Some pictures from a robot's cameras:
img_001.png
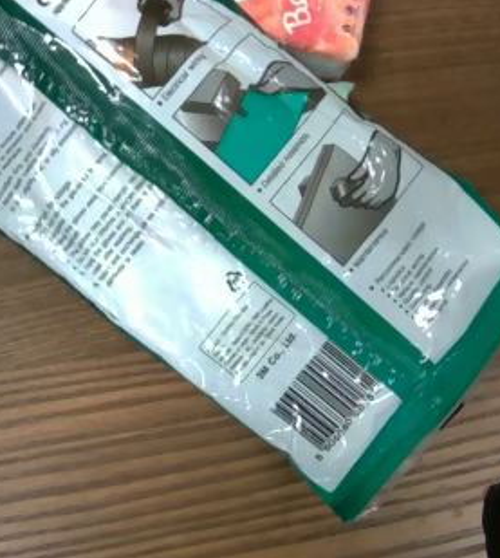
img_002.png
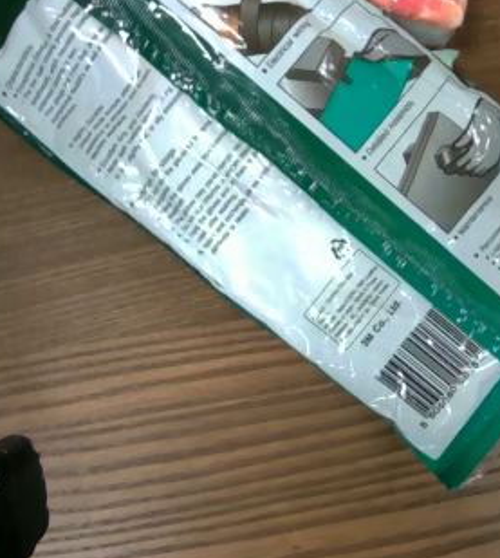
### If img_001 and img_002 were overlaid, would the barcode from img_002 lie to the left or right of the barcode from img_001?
right

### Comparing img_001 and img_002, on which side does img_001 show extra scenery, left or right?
right

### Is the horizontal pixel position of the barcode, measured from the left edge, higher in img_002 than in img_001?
yes

